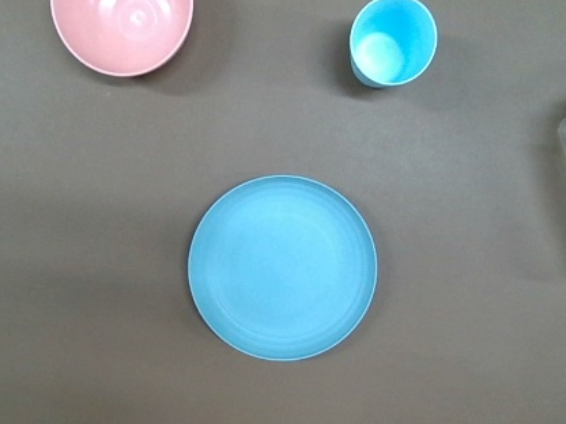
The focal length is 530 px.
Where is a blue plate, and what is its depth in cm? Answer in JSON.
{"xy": [283, 261], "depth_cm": 57.2}
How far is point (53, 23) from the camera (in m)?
0.533
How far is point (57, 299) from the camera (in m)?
0.585
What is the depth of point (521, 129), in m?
0.538
